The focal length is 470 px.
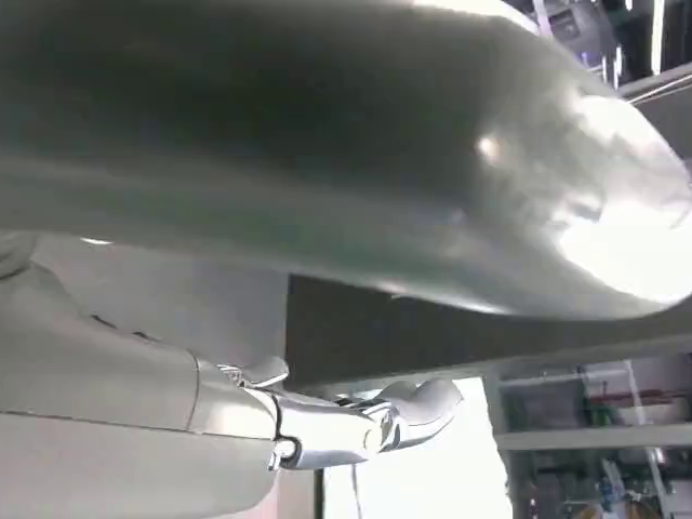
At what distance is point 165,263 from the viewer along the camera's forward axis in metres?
0.27

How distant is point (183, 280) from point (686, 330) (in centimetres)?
26.5

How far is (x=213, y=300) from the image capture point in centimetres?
29.5

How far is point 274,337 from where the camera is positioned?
336mm

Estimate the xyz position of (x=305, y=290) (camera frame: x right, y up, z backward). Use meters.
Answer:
(-0.031, -0.023, -0.352)

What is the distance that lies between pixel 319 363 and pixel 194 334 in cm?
9.0

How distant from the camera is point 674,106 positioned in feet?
0.86

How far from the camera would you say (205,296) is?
290mm

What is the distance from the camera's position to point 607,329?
238 mm

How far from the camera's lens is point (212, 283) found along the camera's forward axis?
0.30 meters

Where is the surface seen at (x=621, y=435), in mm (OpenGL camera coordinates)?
(1142, -731, -1933)

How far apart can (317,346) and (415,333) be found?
2.93 inches

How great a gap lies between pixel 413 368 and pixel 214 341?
123 mm

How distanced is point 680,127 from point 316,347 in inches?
10.03

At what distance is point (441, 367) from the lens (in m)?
0.28

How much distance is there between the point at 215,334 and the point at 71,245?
0.329 feet

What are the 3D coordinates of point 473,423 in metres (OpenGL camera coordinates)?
(0.133, -0.173, -0.491)

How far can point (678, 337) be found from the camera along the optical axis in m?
0.22
